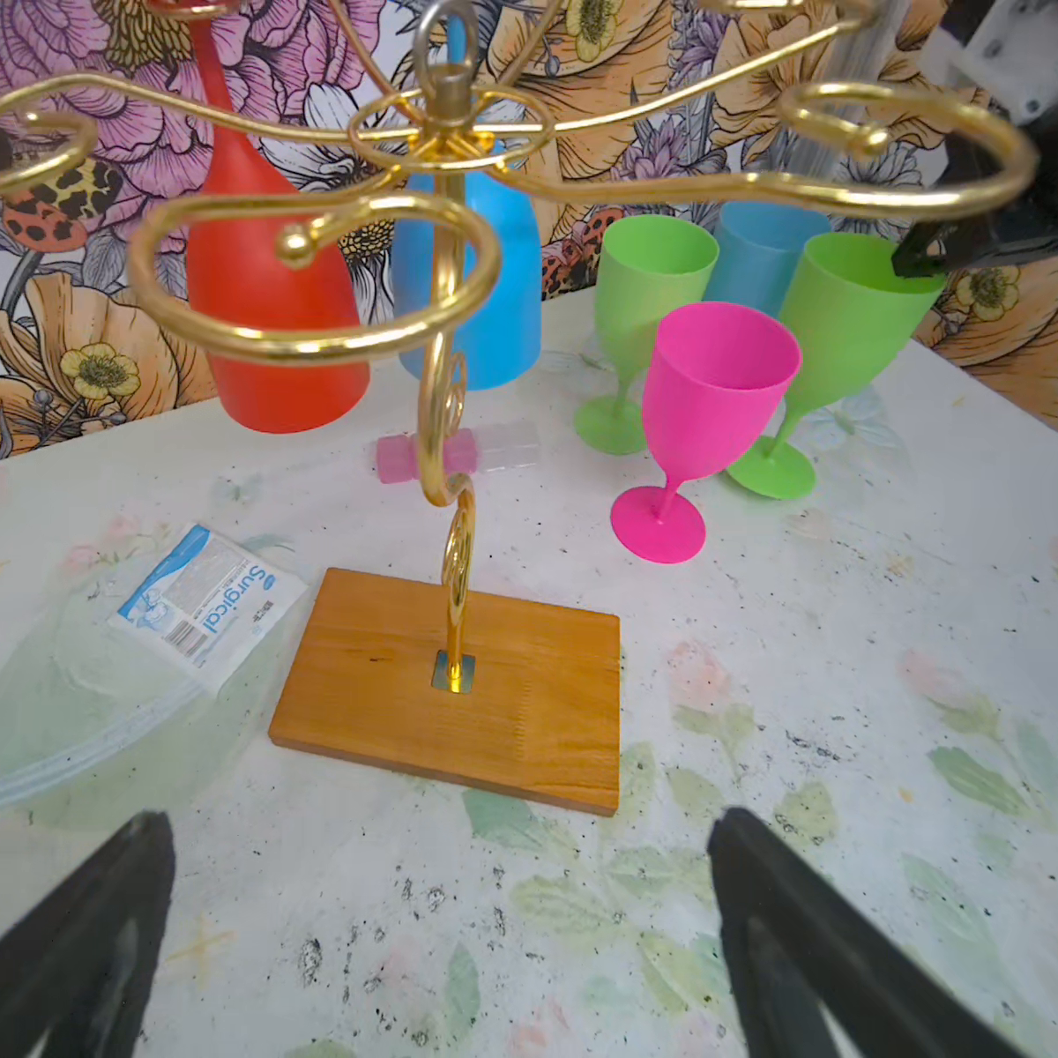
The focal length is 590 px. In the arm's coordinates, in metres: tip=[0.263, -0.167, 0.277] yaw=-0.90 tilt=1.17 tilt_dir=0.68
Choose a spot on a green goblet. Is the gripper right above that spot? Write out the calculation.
Green goblet: at (855, 310)
Going straight down, the gripper lands at: (452, 983)
Error right in the picture ≈ 0.256 m
Error up in the picture ≈ 0.309 m
Picture right, in the arm's axes = (cos(yaw), sin(yaw)) = (cos(-0.90), sin(-0.90)) = (0.622, -0.783)
Picture up, in the arm's axes = (-sin(yaw), cos(yaw)) = (0.783, 0.622)
Move = error right × picture right + error up × picture up = 0.256 × (0.622, -0.783) + 0.309 × (0.783, 0.622) = (0.401, -0.008) m
Target = tip + move = (0.263, -0.167) + (0.401, -0.008) = (0.664, -0.175) m
Length of the move = √(0.401² + (-0.008)²) = 0.401 m
Lined up (within 0.02 m)? 0.401 ≥ 0.02, so no
